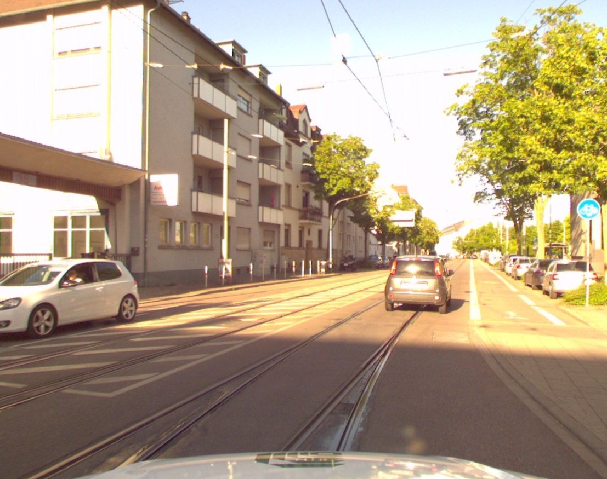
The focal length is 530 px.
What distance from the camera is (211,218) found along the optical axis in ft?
94.2

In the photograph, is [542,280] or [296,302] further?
[542,280]

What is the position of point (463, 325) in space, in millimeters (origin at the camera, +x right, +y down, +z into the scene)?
(3465, 1869, 11722)

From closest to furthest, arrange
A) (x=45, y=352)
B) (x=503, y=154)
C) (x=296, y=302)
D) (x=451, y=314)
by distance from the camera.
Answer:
(x=45, y=352) < (x=451, y=314) < (x=296, y=302) < (x=503, y=154)

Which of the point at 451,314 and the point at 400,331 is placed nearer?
the point at 400,331

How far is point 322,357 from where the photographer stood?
7783mm

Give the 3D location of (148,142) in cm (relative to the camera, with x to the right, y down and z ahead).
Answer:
(-679, -415, 2300)

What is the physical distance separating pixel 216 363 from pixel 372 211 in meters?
50.2

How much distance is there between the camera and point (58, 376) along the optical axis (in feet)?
21.0

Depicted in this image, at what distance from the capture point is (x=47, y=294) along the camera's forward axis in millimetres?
9757

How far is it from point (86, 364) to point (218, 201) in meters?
22.0

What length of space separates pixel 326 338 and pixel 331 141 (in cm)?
3328

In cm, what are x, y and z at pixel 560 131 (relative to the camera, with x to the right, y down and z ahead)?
(810, -337, 1719)

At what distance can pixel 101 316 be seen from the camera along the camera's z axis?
11229 millimetres

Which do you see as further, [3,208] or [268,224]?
[268,224]

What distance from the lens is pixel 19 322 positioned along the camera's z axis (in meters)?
9.19

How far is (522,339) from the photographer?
9784 mm

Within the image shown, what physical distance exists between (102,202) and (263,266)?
31.1 ft

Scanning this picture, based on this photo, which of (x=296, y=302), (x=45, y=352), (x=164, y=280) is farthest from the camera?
(x=164, y=280)

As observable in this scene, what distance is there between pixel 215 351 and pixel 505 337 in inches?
218

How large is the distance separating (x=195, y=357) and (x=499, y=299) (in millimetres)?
14630

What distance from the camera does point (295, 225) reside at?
42.6 metres

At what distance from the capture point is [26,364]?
7.04 m
